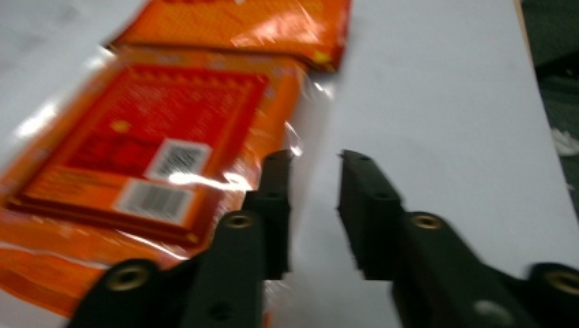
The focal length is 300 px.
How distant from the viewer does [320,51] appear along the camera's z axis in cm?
19.8

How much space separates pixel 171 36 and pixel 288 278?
191mm

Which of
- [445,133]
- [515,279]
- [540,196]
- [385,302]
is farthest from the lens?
[445,133]

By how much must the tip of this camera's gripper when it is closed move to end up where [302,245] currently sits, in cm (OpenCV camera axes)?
(-0.2, 3.2, 2.9)

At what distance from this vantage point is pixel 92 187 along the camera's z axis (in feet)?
0.461

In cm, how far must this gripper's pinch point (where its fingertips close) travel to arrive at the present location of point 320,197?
4.5

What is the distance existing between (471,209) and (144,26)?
0.846 ft

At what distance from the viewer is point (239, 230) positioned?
6.8 cm

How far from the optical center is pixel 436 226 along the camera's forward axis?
6.7 cm

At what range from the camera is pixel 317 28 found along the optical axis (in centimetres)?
20.8

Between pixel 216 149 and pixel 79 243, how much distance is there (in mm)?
73

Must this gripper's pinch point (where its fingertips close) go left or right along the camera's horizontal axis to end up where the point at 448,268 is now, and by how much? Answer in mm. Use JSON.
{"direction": "right", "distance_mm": 21}

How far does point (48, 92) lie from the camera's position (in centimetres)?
22.2

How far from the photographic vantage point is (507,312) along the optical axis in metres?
0.045

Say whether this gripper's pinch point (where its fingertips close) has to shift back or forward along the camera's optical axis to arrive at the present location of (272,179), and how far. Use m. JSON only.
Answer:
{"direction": "back", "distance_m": 0.025}

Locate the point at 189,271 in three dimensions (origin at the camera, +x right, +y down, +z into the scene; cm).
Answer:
(-2.2, 2.4, 6.6)

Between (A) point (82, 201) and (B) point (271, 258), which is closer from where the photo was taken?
(B) point (271, 258)

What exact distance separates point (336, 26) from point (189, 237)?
0.171m

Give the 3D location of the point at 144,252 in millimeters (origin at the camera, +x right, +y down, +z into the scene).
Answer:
(-62, 38, 127)

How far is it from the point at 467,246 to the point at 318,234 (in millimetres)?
88

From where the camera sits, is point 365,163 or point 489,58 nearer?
point 365,163

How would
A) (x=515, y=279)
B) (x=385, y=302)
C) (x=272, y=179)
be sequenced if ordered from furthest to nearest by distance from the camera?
1. (x=385, y=302)
2. (x=272, y=179)
3. (x=515, y=279)

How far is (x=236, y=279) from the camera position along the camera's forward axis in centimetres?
5.3

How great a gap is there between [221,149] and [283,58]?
0.081 m

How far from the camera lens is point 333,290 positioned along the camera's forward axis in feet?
0.423

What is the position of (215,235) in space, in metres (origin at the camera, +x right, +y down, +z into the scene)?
(-0.016, 0.016, 0.066)

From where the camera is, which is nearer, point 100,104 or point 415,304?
point 415,304
